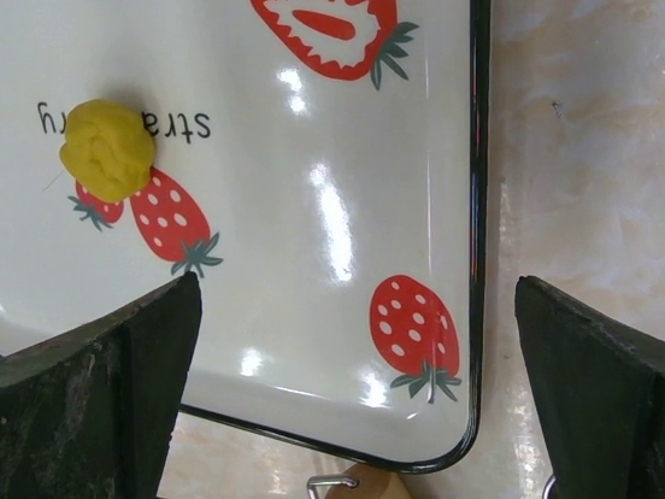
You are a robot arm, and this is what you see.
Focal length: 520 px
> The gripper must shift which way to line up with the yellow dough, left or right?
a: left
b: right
a
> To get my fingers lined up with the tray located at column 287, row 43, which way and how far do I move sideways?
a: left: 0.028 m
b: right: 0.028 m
a
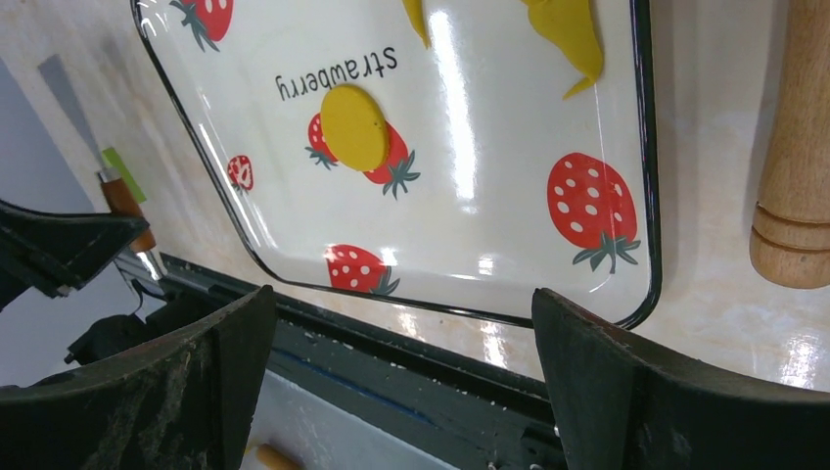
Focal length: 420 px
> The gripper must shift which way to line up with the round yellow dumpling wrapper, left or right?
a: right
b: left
b
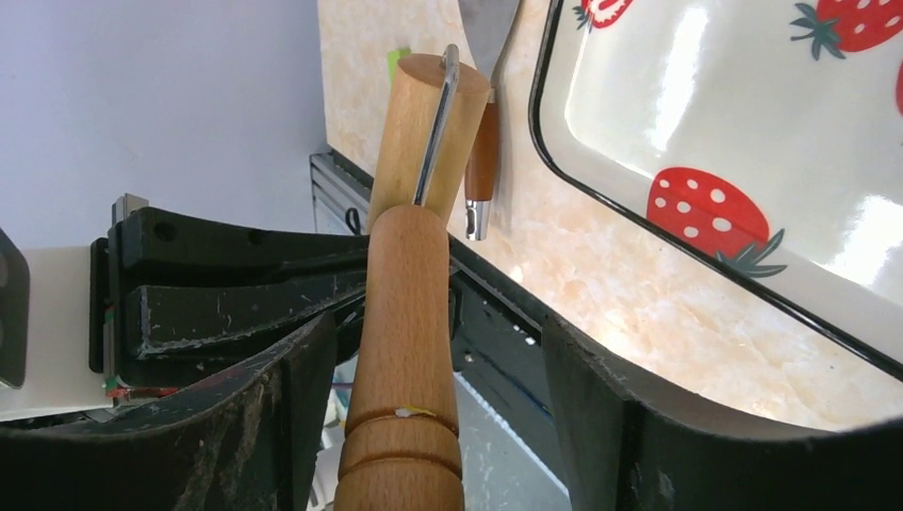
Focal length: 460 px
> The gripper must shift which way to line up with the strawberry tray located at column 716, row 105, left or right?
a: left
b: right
b
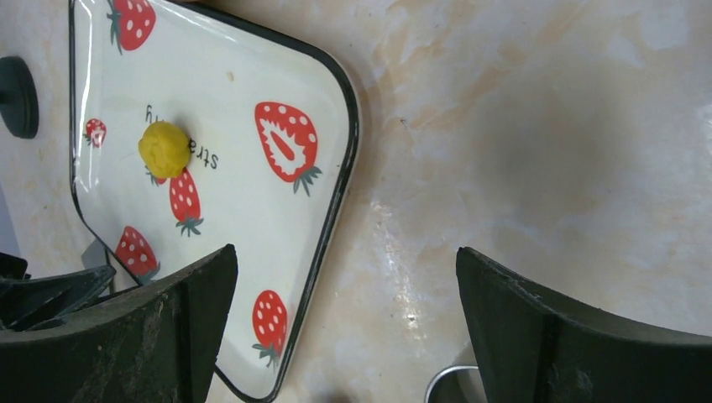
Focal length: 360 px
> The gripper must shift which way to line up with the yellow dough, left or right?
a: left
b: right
a
